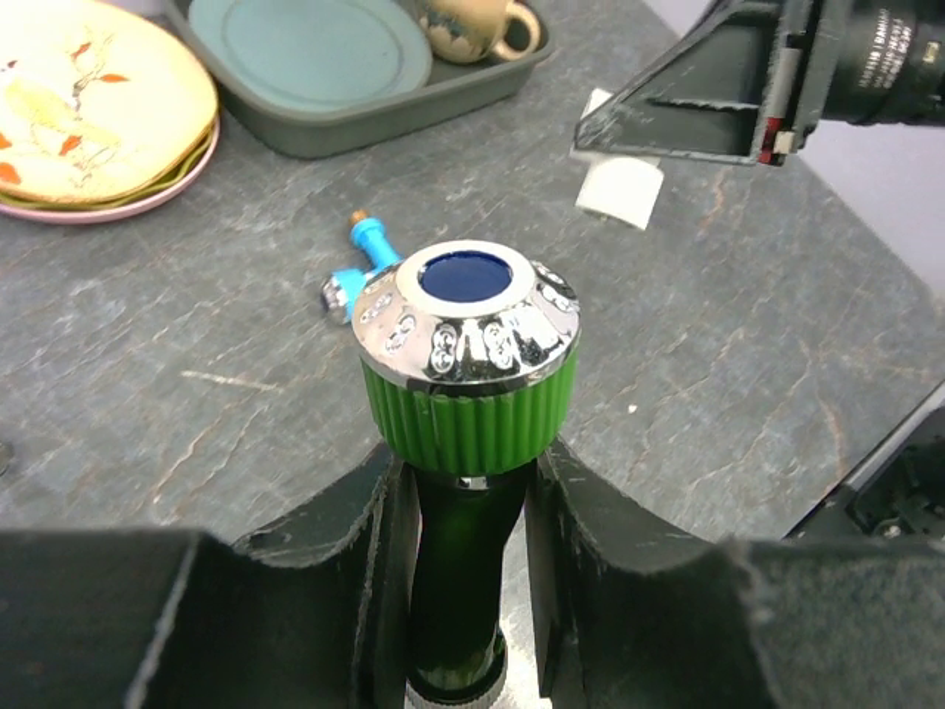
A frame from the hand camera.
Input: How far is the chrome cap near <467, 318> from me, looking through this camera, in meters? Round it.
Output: The chrome cap near <467, 318> sits about 0.09 m away.
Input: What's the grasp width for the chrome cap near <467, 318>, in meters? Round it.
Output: That'd be about 0.04 m.
